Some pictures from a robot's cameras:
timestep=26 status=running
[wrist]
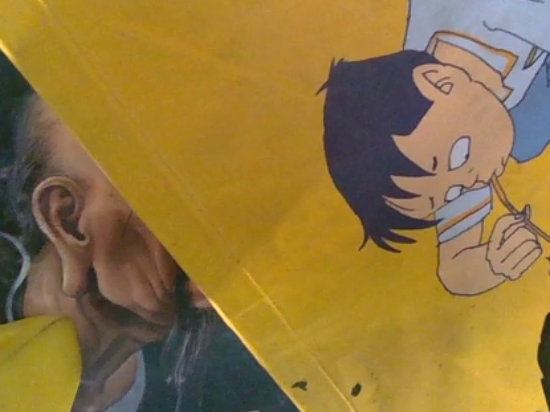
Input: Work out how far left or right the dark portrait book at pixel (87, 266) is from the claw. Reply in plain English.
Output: Roughly 39 mm left.
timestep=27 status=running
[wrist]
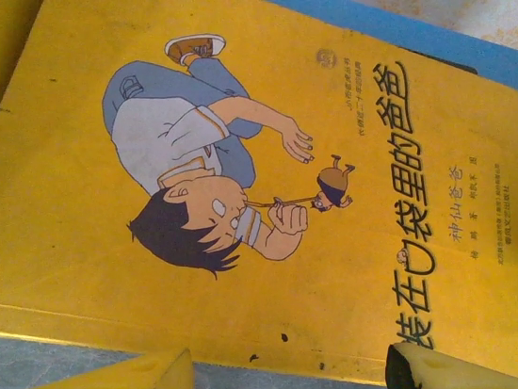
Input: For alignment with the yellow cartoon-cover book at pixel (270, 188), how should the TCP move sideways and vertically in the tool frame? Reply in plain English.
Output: Move 7 mm left and 27 mm up to align with the yellow cartoon-cover book at pixel (270, 188).
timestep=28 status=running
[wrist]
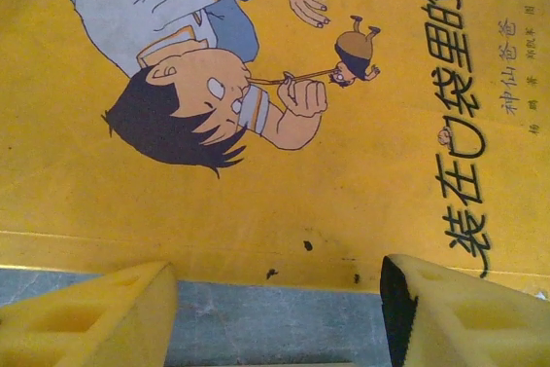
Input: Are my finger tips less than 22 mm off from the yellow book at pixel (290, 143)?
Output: no
